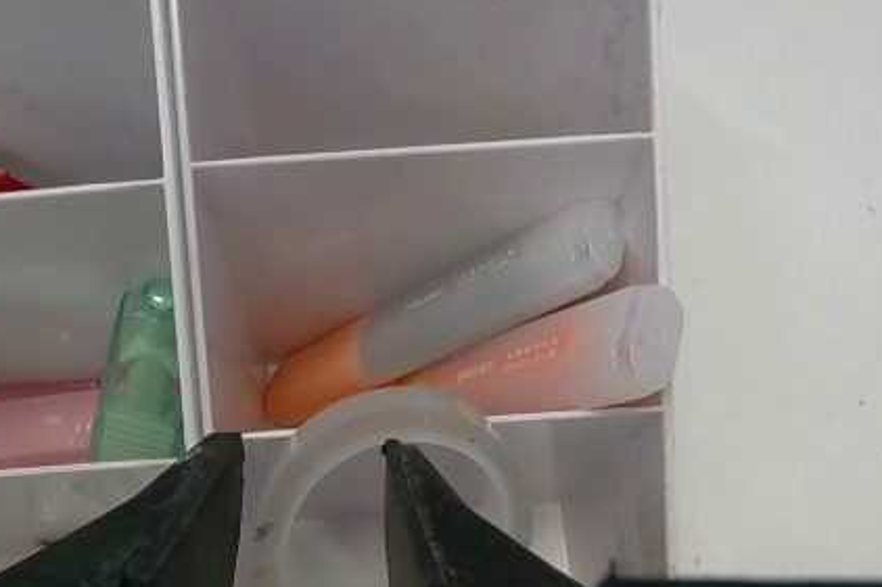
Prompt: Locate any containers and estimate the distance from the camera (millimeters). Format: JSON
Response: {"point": [176, 174], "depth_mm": 157}

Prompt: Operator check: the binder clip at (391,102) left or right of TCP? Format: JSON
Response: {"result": null}

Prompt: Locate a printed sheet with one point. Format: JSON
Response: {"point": null}

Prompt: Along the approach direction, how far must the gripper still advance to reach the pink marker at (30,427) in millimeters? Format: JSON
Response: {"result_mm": 61}

